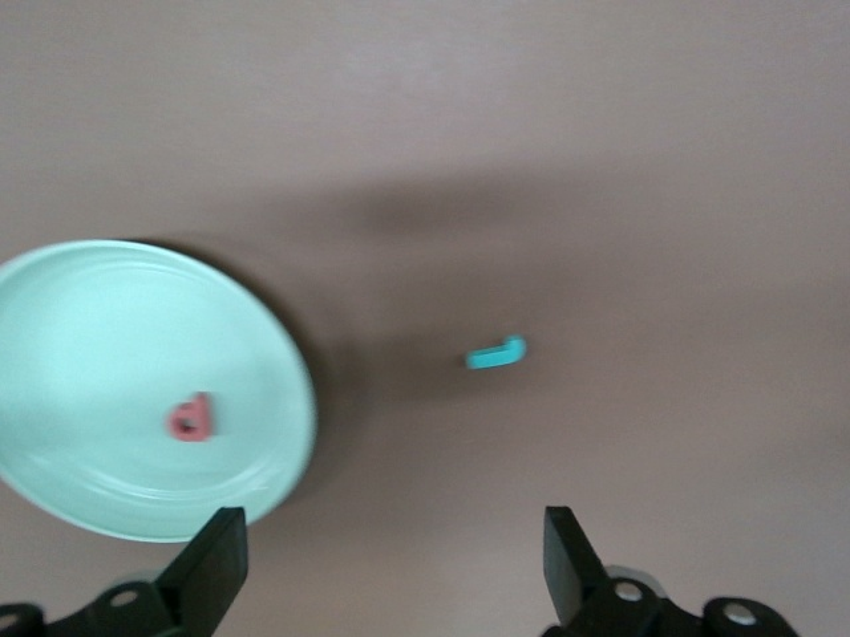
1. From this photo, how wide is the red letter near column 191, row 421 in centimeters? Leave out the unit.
2.7
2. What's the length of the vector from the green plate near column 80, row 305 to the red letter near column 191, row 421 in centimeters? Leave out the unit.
9.3
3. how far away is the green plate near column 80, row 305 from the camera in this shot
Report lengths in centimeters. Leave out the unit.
29.1
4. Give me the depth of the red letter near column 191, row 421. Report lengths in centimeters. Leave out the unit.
32.3
